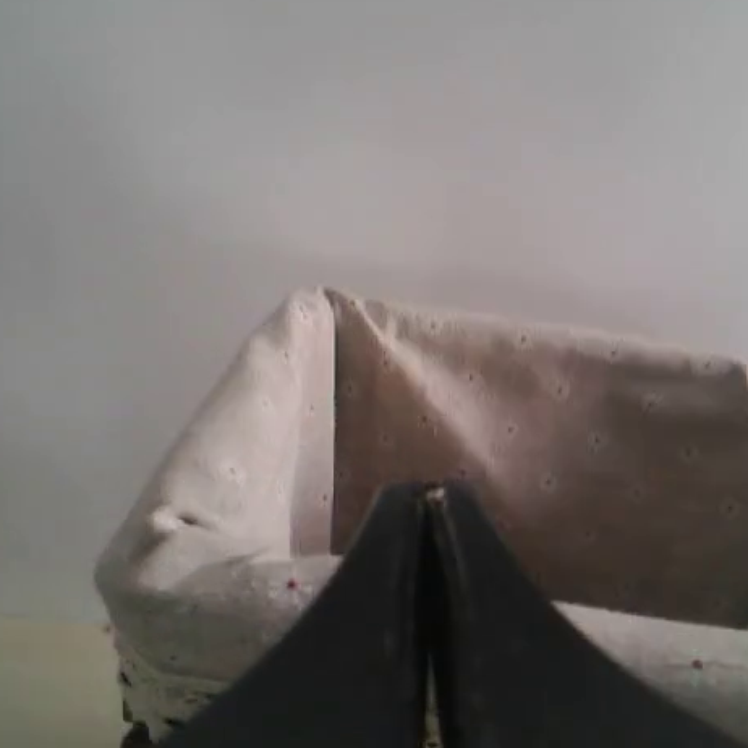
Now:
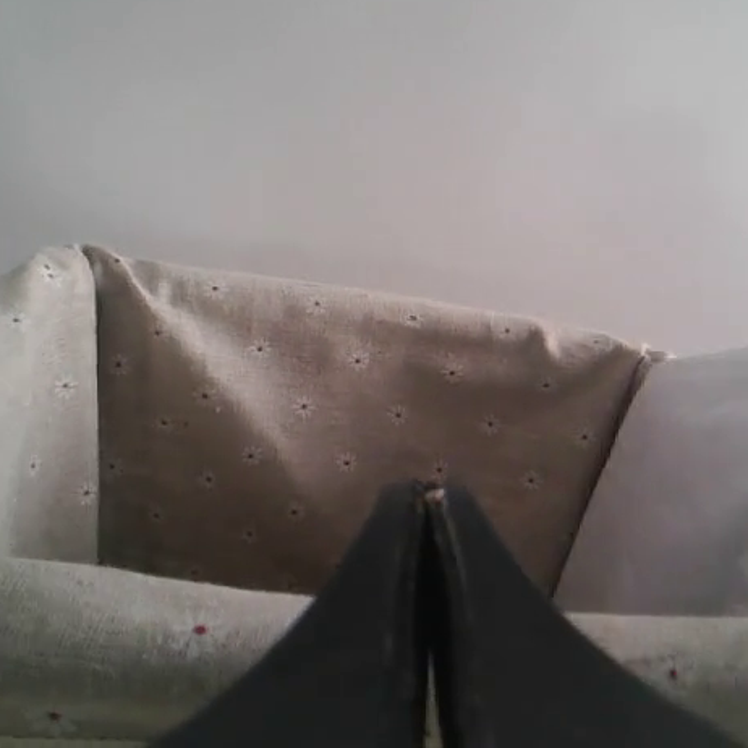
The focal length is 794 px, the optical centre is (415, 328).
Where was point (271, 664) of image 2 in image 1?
on the gripper
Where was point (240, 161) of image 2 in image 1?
[405, 193]
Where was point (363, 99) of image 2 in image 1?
[520, 129]
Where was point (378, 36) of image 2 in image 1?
[534, 68]
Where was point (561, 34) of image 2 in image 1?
[719, 51]
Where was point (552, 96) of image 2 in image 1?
[711, 112]
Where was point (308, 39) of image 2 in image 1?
[467, 77]
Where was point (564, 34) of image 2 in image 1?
[722, 51]
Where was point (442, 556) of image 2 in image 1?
on the gripper
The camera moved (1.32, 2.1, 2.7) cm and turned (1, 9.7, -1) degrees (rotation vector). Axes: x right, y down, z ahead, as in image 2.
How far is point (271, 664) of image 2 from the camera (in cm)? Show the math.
Same point in image 1: it moves with the camera, so can't triangulate
Estimated depth ≈ 7.2 cm
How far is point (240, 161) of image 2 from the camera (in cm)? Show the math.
Same point in image 1: (405, 193)
Lens distortion: small
Without the rotation = (405, 193) rotated by (-1, -9.7, 1) degrees = (271, 204)
Parallax in y = 204 - 161 = 43 px
Pixels from centre = 204 - 328 = -124 px
Depth = (focal length * move down - pixels from centre * move ahead) / parallax = (794 * 2.1 - (-124) * 2.7) / 43 = (1667.4 - (-334.8)) / 43 = 2002.2 / 43 = 46.6 cm
